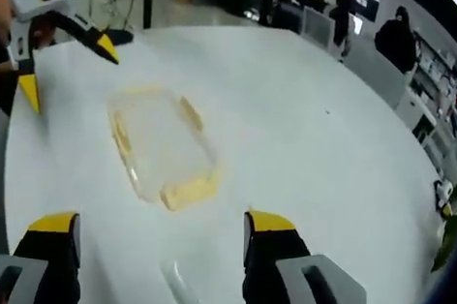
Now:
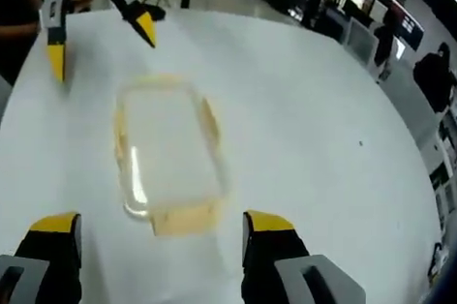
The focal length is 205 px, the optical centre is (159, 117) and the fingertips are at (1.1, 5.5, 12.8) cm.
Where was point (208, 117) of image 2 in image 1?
[190, 114]
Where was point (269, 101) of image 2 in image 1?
[239, 93]
